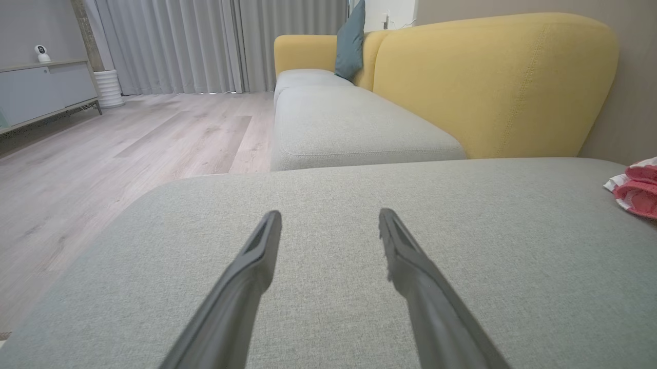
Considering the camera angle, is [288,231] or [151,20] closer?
[288,231]

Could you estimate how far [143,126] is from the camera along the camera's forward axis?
6.606 ft

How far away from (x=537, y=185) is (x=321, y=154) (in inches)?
17.71

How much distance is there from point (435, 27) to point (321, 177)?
0.966m

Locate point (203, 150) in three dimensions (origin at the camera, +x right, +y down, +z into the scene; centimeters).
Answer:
(-78.3, -28.4, 156.0)

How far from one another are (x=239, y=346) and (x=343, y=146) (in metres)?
0.636

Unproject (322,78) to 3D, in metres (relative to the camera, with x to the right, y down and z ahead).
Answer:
(-0.047, -0.864, 1.832)

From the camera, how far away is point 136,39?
9.768ft

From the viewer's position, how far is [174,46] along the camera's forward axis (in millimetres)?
3083

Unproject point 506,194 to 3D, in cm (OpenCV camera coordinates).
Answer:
(27.5, -0.2, 38.0)

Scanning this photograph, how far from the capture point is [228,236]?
305mm

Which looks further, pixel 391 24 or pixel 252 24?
pixel 252 24

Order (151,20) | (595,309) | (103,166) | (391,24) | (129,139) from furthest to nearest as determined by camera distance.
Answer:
(151,20) → (391,24) → (129,139) → (103,166) → (595,309)

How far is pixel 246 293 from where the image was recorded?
0.070 metres

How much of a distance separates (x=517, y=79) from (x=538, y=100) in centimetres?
7.3

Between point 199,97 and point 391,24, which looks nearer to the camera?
point 391,24

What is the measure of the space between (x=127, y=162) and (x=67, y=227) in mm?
607

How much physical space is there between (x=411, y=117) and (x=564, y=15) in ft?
1.504

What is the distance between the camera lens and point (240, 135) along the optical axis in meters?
1.819

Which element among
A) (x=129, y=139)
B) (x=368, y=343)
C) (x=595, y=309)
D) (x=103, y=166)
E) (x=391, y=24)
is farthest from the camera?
(x=391, y=24)

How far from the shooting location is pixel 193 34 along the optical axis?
3042mm

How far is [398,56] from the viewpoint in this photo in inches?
48.85

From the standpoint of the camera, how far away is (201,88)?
335.6 centimetres
